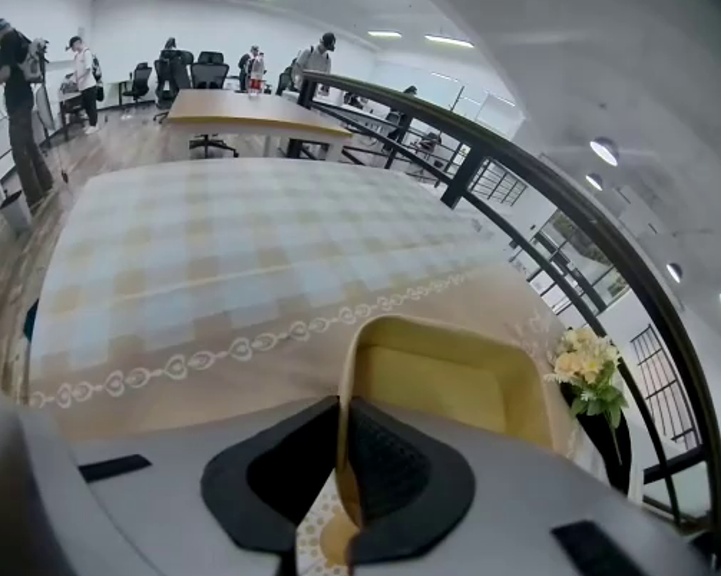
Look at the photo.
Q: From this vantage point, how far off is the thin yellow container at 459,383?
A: 15.7 cm
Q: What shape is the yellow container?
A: Rectangular with rounded corners
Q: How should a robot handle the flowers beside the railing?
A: Hold them by the dark vase rather than the blooms, and keep them upright so the petals aren't crushed.
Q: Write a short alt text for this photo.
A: A gripper works at a table with a checked cloth in a bright office where several people stand in the background.
